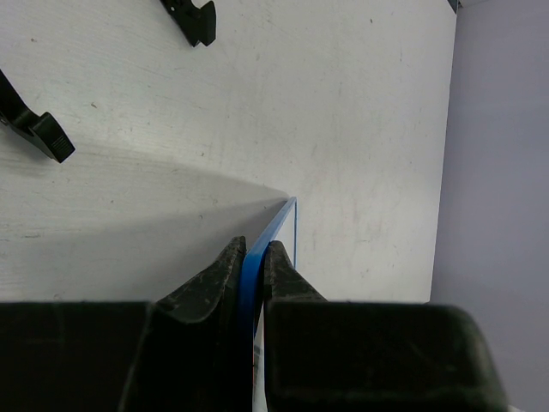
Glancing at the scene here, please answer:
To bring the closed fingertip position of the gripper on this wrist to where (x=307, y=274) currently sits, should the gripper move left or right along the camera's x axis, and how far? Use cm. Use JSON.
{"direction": "right", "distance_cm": 5.5}

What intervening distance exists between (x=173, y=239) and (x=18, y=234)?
109 millimetres

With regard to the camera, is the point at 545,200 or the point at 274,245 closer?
the point at 274,245

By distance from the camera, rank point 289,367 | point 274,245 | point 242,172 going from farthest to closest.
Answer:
point 242,172 → point 274,245 → point 289,367

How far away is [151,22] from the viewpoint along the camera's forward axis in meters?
0.253

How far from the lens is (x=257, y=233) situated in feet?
1.169

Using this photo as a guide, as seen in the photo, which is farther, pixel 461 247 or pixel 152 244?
pixel 461 247

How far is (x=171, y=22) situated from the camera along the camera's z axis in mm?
265

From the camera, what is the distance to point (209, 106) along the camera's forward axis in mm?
298

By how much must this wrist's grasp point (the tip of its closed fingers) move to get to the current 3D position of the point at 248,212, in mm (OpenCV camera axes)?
(-15, -14, 194)

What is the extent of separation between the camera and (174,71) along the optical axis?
0.889 ft

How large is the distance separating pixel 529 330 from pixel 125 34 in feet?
2.907

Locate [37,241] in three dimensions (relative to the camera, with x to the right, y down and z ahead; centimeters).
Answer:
(-14.7, 2.1, 21.2)

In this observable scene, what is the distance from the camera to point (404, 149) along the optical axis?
0.612 metres

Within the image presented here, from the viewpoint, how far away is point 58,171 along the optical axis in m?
0.218

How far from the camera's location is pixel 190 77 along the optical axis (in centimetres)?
28.1

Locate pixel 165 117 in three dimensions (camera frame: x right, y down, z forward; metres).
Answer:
(-0.082, -0.074, 0.269)

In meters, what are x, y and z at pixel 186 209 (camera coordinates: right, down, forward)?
(-0.070, 0.000, 0.290)

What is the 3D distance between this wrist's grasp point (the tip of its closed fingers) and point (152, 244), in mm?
150

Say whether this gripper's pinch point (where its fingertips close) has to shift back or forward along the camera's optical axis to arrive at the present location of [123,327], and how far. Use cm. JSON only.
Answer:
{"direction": "back", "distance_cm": 11.6}

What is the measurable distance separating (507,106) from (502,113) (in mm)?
16

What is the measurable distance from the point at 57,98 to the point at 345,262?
40.2cm

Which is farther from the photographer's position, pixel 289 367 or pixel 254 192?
pixel 254 192

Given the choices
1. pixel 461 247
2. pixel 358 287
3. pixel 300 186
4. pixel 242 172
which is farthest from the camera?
pixel 461 247

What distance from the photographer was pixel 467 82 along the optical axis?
0.788 meters

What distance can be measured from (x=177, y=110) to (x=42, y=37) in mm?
98

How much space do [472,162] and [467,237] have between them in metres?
0.174
